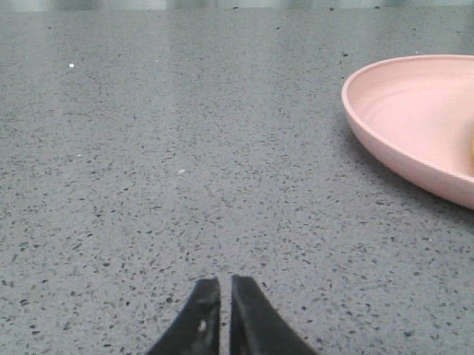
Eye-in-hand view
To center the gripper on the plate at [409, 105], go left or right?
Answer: right
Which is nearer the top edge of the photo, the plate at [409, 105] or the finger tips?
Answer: the plate at [409, 105]
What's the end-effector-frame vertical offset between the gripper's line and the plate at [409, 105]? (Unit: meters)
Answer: up 0.025
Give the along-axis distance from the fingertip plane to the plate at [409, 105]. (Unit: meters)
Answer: 0.211
